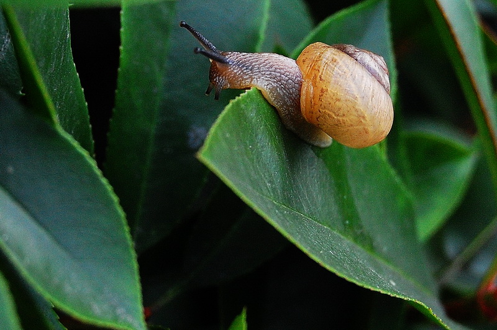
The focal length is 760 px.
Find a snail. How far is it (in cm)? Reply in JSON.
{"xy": [312, 89], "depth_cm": 10.1}
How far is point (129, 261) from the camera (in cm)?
7.3
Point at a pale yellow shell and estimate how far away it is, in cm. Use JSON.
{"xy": [343, 97], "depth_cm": 9.9}
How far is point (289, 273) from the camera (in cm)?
10.9
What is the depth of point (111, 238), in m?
0.073
